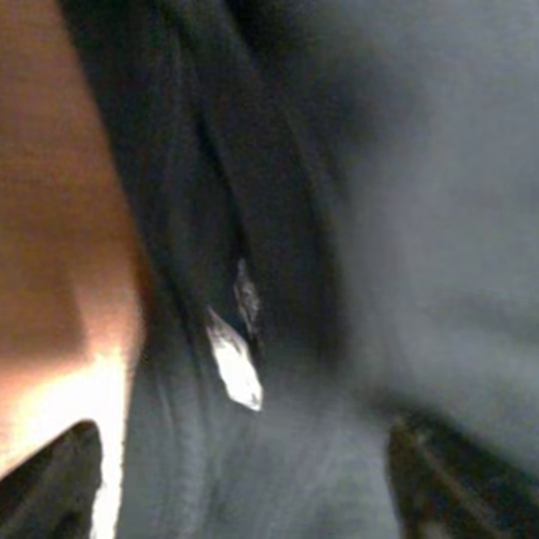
**In which lateral direction, left or right, does the grey garment at pixel 532,232 sit relative to the gripper?**
right

**Determine the axial distance between the fingertips and the grey garment at pixel 532,232.**
about 8.0cm

**wrist camera vertical offset from the gripper's centerline to the grey garment at pixel 532,232**
up by 1.2cm

